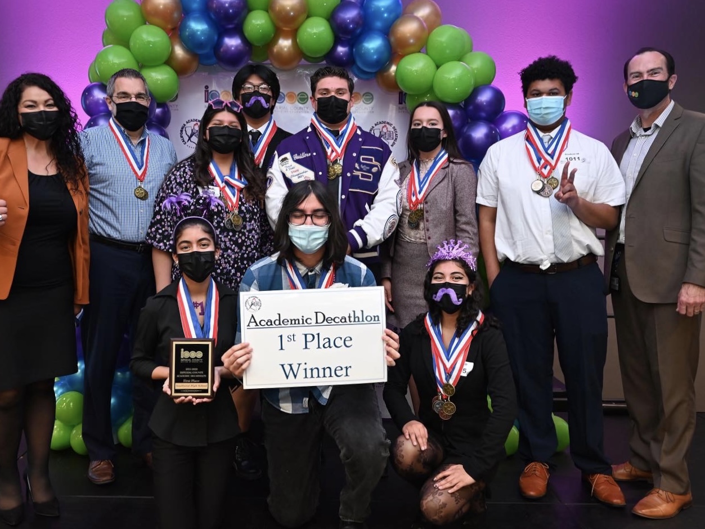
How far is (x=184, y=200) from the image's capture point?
122 inches

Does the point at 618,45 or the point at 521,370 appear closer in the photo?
the point at 521,370

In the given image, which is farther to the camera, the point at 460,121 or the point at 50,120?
the point at 460,121

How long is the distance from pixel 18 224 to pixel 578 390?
9.14 ft

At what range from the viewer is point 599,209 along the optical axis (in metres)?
3.15

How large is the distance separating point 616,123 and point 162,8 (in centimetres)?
373

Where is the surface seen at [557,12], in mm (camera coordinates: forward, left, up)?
(5288, -1708, 2101)

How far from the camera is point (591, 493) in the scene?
10.7 feet

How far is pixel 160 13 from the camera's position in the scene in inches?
150

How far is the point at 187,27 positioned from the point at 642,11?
3.76 meters

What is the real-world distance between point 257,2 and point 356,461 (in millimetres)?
2791

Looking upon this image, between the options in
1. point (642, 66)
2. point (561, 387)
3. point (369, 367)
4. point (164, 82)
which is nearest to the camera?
point (369, 367)

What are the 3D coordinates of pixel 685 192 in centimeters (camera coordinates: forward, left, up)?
(311, -162, 35)

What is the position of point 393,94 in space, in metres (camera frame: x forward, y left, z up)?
(4.36, -0.28, 1.17)

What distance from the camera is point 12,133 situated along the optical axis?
281 cm

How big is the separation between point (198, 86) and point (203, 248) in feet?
6.81

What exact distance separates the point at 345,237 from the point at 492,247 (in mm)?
996

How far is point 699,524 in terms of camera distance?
3010 millimetres

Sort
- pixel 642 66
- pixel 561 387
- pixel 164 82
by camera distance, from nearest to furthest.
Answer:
pixel 642 66 < pixel 164 82 < pixel 561 387

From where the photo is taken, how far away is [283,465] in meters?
2.85

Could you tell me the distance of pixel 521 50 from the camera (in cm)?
527

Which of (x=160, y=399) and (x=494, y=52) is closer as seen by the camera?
(x=160, y=399)

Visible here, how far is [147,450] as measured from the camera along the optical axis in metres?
3.49
